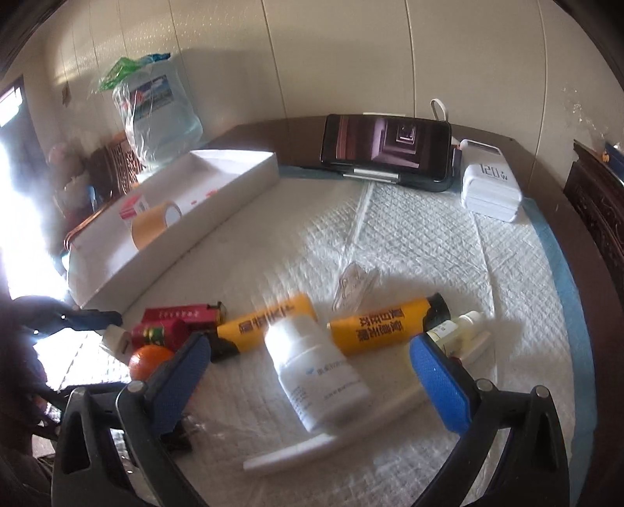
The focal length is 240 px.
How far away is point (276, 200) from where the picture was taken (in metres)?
0.274

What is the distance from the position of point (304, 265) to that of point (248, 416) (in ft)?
0.397

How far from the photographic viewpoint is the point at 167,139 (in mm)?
633

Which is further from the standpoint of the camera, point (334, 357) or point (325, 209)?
point (325, 209)

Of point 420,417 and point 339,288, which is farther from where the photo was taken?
point 339,288

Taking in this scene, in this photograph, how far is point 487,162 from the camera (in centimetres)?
20.8

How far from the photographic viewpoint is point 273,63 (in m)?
0.524

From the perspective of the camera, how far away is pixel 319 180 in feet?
0.964

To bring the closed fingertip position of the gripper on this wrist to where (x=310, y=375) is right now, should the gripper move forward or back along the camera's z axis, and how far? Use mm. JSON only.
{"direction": "back", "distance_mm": 29}

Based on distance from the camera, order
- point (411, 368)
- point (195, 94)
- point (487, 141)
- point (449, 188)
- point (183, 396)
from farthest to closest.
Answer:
1. point (195, 94)
2. point (487, 141)
3. point (449, 188)
4. point (411, 368)
5. point (183, 396)

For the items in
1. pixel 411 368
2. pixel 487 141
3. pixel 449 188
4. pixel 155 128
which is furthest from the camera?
pixel 155 128

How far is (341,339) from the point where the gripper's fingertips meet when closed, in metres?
0.019

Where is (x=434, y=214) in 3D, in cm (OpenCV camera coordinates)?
(12.6, -4.9, 21.6)

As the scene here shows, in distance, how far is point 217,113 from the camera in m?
0.709

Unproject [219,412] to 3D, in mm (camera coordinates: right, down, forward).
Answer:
(-55, 91, 119)

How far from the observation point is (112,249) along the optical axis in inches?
10.95

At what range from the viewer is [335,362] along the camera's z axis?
0.348 feet

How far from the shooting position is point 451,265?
0.169 m

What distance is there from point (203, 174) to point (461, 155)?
414mm

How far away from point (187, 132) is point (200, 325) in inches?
31.50

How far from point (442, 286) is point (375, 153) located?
6.90 inches

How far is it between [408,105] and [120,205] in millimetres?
701

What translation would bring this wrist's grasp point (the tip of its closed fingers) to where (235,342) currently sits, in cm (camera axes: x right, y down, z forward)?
(-4.9, 1.4, 1.4)

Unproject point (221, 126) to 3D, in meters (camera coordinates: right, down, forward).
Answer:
(-0.327, -0.506, 0.746)

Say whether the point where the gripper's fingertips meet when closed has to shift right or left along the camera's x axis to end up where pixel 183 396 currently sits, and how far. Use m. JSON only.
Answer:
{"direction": "left", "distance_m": 0.052}

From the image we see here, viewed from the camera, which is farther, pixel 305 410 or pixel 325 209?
pixel 325 209

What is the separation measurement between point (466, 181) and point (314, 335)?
0.214 meters
